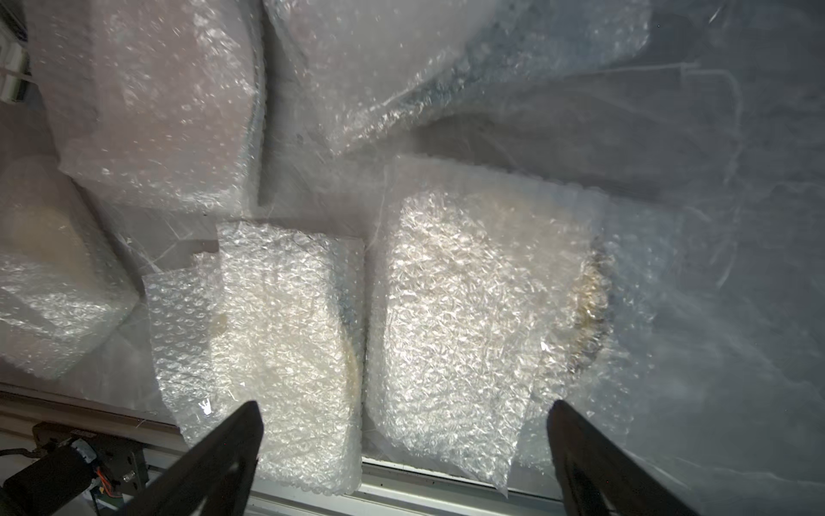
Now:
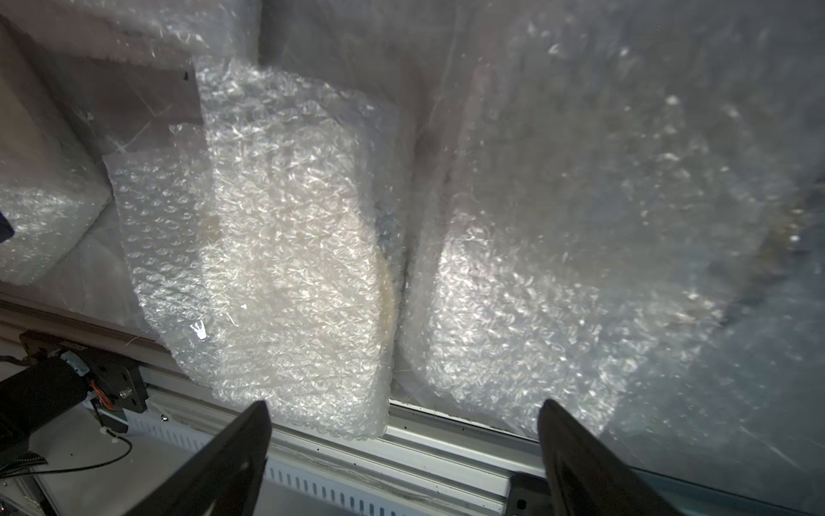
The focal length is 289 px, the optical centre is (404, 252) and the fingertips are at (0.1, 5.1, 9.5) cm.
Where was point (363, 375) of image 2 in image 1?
[336, 434]
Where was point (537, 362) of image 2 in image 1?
[459, 411]
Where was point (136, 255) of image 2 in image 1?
[160, 349]
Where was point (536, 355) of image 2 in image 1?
[458, 405]
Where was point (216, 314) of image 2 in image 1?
[220, 392]
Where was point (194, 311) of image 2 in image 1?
[202, 391]
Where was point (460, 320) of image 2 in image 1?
[401, 382]
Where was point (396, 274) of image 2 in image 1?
[357, 350]
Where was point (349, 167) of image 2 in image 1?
[317, 279]
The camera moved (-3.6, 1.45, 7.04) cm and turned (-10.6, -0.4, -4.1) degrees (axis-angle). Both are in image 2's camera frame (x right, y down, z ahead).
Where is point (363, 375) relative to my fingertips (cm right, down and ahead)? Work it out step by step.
Match in image 1: (336, 434)
Lens distortion: small
Corrected for the turn = (336, 434) rotated by (10.6, 0.4, 4.1) degrees = (334, 362)
Parallax in x = 334 - 363 = -29 px
Pixels from centre = 334 - 404 = -70 px
Depth = (focal length * move right - pixels from centre * move ahead) / parallax = (289 * (-3.6) - (-70) * 7.04) / (-29) = (-1040.4 - (-492.8)) / (-29) = -547.6 / (-29) = 18.9 cm
Right of the camera: about -2.7 cm
Down from the camera: about 7.5 cm
From the fingertips = (right, down, depth) - fingertips = (-2.7, 7.5, 18.9) - (0.1, 5.1, 9.5) = (-2.8, 2.4, 9.4) cm
Between the fingers? no
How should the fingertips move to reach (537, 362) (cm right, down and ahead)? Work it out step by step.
Match in image 1: (459, 411)
Lens distortion: small
Corrected for the turn = (459, 411) rotated by (10.6, 0.4, 4.1) degrees = (448, 350)
Parallax in x = 448 - 537 = -89 px
Pixels from centre = 448 - 404 = 44 px
Depth = (focal length * move right - pixels from centre * move ahead) / parallax = (289 * (-3.6) - 44 * 7.04) / (-89) = (-1040.4 - 309.76) / (-89) = -1350.16 / (-89) = 15.2 cm
Right of the camera: about 7.0 cm
Down from the camera: about 5.4 cm
From the fingertips = (right, down, depth) - fingertips = (7.0, 5.4, 15.2) - (0.1, 5.1, 9.5) = (6.9, 0.3, 5.7) cm
Between the fingers? no
